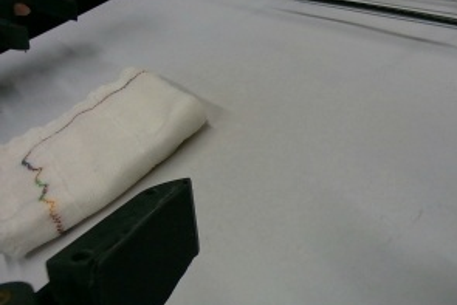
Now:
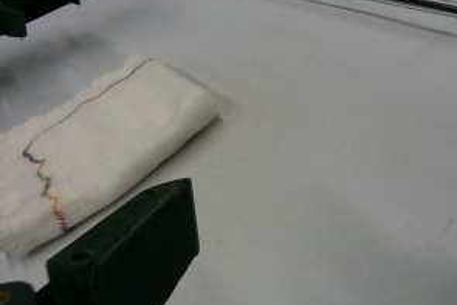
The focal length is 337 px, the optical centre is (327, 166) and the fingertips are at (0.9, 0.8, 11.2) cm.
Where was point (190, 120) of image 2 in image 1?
[181, 126]
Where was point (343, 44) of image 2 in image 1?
[325, 52]
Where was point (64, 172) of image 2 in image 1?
[60, 178]
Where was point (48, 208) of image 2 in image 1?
[45, 211]
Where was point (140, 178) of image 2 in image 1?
[133, 182]
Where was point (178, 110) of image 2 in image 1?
[169, 118]
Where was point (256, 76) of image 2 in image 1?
[243, 84]
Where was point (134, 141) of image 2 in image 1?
[127, 147]
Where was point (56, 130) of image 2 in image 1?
[54, 140]
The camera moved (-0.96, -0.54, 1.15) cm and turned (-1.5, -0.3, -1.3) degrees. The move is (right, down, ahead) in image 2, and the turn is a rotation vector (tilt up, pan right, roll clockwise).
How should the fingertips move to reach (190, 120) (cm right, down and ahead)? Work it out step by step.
Same point in image 1: (181, 126)
Lens distortion: small
Without the rotation = (181, 126) rotated by (1.5, 0.3, 1.3) degrees = (184, 114)
Parallax in x = 184 - 190 = -6 px, too small to triangulate
Estimated depth ≈ 20.9 cm
Right of the camera = (x - centre x) × depth / focal length = (190 - 327) × 20.9 / 337 = -8.5 cm
Down from the camera = (y - centre y) × depth / focal length = (120 - 166) × 20.9 / 337 = -2.9 cm
From the fingertips = (right, down, depth) - fingertips = (-8.5, -2.9, 20.9) - (0.9, 0.8, 11.2) = (-9.4, -3.7, 9.7) cm
Is that point where the fingertips would close? no
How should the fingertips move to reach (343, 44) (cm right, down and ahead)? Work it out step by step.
Same point in image 1: (325, 52)
Lens distortion: small, but the shift is too small to rely on once the turn is undone
Estimated depth ≈ 25.6 cm
Right of the camera = (x - centre x) × depth / focal length = (343 - 327) × 25.6 / 337 = 1.2 cm
Down from the camera = (y - centre y) × depth / focal length = (44 - 166) × 25.6 / 337 = -9.3 cm
From the fingertips = (right, down, depth) - fingertips = (1.2, -9.3, 25.6) - (0.9, 0.8, 11.2) = (0.3, -10.1, 14.4) cm
Is that point where the fingertips would close? no
